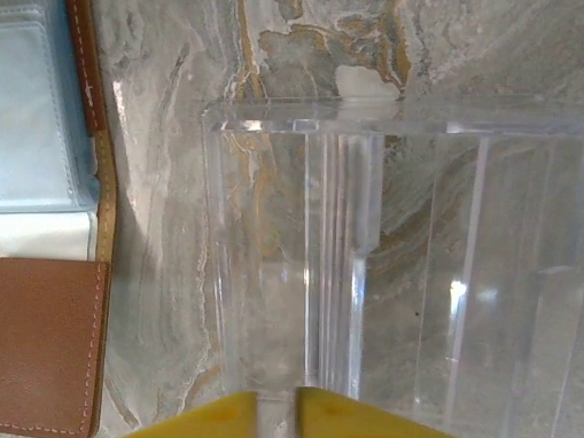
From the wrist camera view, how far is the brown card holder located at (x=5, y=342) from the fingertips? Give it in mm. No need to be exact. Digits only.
104
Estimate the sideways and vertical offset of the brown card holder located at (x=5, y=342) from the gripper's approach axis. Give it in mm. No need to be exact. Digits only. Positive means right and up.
-89, -21
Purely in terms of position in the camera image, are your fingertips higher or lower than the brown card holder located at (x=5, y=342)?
lower
